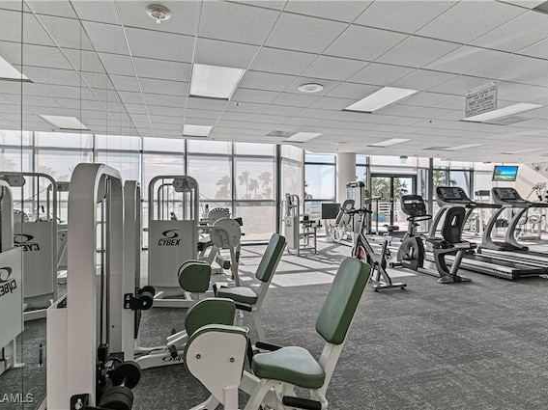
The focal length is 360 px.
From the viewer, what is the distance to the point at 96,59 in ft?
11.8

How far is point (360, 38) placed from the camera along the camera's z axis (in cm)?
322

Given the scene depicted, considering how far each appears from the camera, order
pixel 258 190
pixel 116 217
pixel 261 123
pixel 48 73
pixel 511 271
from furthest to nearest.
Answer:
pixel 258 190, pixel 261 123, pixel 511 271, pixel 48 73, pixel 116 217

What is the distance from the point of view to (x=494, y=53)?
352 centimetres

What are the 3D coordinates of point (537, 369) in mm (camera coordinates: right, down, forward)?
(2008, 1258, 2707)

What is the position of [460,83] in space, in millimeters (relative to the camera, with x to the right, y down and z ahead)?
(2311, -1508, 4414)

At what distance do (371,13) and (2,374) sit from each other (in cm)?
345

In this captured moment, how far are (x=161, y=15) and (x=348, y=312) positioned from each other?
2.58 metres

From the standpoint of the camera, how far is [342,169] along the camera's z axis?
10877 mm

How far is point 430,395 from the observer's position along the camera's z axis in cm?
236

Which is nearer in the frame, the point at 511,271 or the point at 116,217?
the point at 116,217

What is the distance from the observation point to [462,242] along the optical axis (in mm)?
5912

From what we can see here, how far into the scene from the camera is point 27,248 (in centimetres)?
271

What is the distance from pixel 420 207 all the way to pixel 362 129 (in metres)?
2.08

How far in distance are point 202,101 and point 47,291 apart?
11.7ft

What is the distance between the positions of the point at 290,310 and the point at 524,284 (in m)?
3.95

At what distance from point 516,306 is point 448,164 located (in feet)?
32.6

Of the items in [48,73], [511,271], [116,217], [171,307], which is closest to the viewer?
[116,217]

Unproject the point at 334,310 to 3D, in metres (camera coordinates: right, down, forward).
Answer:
(0.30, 0.52, 1.75)

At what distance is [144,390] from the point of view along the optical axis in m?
2.41

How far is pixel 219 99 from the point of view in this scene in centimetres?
526

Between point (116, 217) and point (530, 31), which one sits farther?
point (530, 31)

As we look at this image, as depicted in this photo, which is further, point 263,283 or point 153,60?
point 153,60
